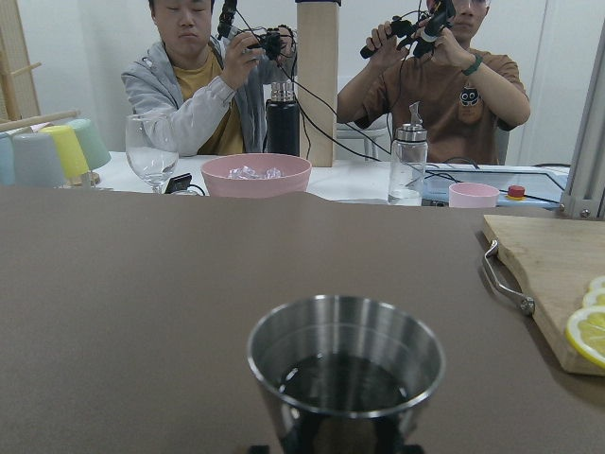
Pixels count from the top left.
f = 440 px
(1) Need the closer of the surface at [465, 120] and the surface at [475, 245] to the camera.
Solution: The surface at [475, 245]
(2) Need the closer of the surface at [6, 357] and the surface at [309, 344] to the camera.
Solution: The surface at [309, 344]
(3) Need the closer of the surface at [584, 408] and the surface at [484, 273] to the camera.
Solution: The surface at [584, 408]
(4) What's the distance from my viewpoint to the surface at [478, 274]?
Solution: Approx. 15.2 inches
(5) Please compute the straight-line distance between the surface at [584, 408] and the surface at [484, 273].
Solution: Approx. 6.2 inches
